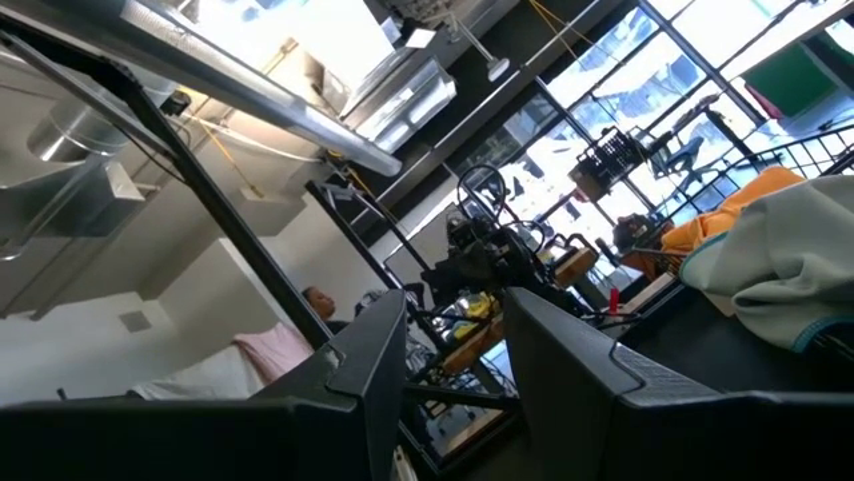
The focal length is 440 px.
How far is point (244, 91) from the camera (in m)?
1.985
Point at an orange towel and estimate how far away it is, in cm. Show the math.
Pixel: (677, 245)
Endpoints: (668, 250), (790, 171)
Apparent size = √((790 - 668)² + (250 - 171)²) = 145 px
True size ≈ 17.7 cm
Distance from the camera = focal length · true size / apparent size = 440 · 17.7 / 145 = 53.7 cm
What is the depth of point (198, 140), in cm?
318.5
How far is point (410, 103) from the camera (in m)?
4.134
